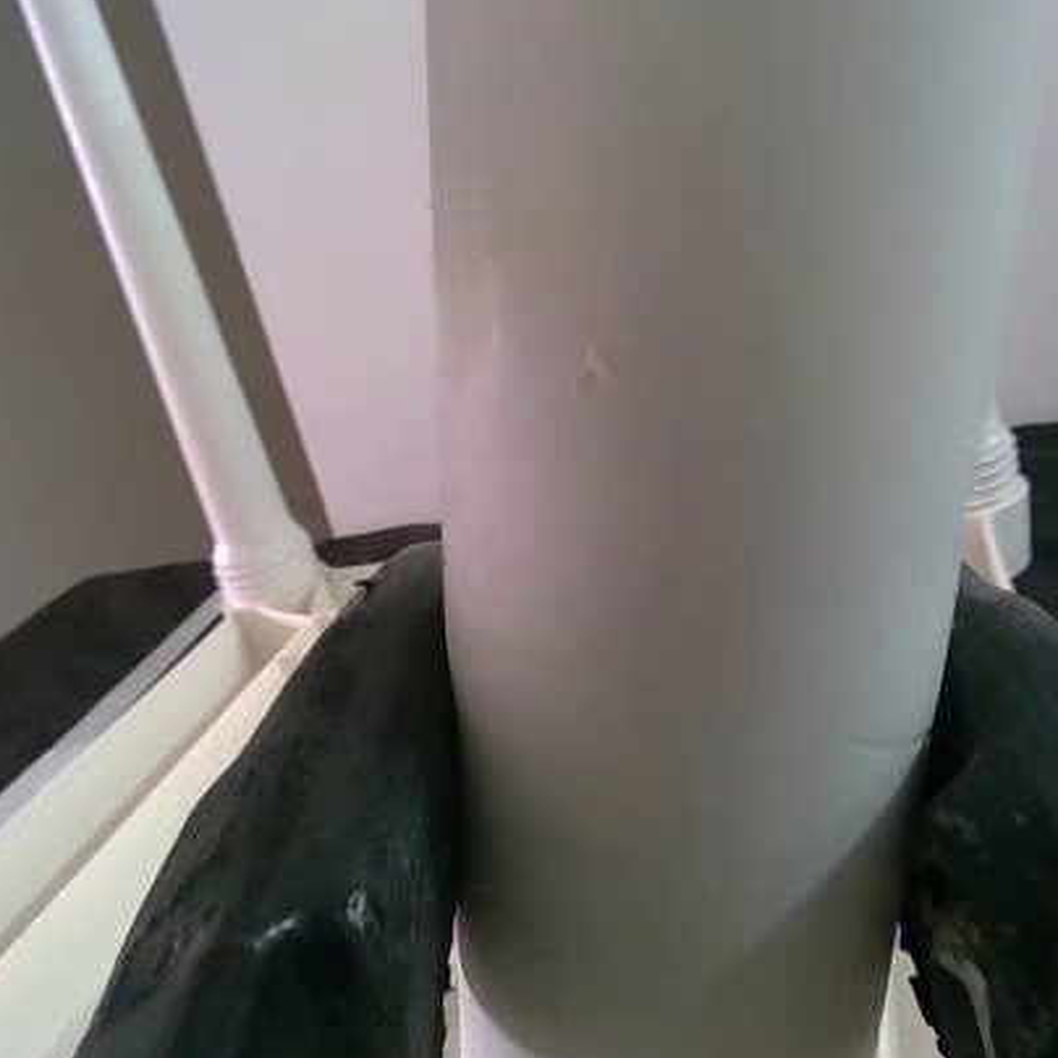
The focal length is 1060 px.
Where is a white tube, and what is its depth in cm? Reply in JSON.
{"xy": [737, 98], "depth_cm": 5.5}
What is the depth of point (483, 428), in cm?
6.5
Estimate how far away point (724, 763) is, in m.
0.06
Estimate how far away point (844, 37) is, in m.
0.06
